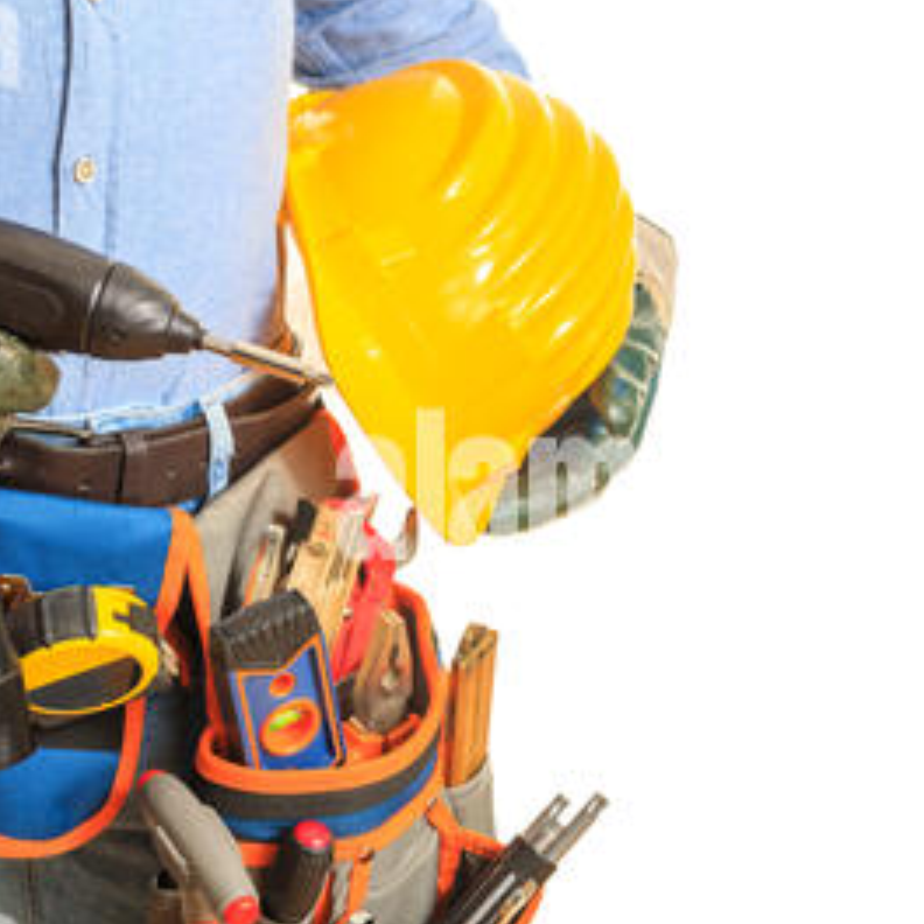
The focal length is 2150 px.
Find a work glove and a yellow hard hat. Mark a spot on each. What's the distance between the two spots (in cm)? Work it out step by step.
Work glove: at (600, 407), depth ≈ 131.4 cm
Yellow hard hat: at (460, 271), depth ≈ 122.1 cm
Gap across the image ≈ 10.9 cm
Depth gap = 131.4 - 122.1 = 9.3 cm
Total distance = sqrt(gap across the image^2 + depth gap^2) = sqrt(10.9^2 + 9.3^2) = 14.3 cm
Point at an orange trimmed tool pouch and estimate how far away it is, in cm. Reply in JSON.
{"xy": [365, 883], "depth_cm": 130.4}
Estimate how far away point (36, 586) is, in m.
1.179
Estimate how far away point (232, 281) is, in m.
1.212
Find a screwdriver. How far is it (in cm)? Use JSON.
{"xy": [57, 295], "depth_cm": 102.0}
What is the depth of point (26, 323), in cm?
102.9
